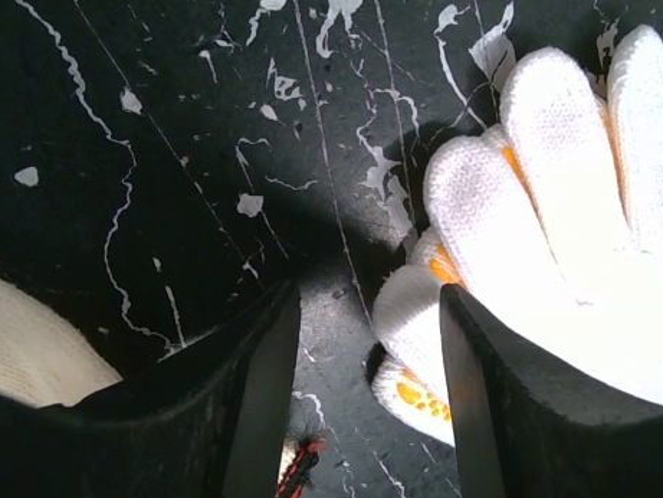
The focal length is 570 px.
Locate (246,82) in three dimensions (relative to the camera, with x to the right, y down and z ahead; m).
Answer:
(-0.020, -0.039, 0.134)

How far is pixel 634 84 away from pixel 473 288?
76 mm

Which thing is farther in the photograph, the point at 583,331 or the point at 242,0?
the point at 583,331

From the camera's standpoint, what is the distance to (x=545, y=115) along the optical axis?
5.93 inches

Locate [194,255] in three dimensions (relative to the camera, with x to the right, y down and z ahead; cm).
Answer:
(-3.4, 0.1, 14.2)

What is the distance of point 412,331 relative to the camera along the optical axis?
15.2 centimetres

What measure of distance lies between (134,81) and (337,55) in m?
0.048

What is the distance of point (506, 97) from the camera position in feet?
0.487

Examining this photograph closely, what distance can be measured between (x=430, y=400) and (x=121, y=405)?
4.67 inches

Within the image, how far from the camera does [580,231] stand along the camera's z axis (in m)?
0.166

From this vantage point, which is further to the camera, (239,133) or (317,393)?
(317,393)

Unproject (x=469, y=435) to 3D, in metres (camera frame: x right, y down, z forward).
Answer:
(0.025, 0.033, 0.101)

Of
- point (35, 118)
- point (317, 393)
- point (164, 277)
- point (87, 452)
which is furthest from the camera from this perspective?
point (317, 393)

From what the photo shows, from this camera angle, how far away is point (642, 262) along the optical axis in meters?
0.180

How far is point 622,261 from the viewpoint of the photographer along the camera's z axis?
0.177 metres

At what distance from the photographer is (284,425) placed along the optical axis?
12.5 cm

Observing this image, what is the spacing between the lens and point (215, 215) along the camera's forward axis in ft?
0.463

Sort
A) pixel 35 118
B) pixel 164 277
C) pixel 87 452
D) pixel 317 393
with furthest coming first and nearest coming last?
pixel 317 393
pixel 164 277
pixel 35 118
pixel 87 452

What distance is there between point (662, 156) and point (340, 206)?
4.15 inches

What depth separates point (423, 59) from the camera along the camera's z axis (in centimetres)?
14.7

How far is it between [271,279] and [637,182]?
0.117m

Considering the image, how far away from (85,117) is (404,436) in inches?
5.25

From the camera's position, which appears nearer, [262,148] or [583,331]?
[262,148]
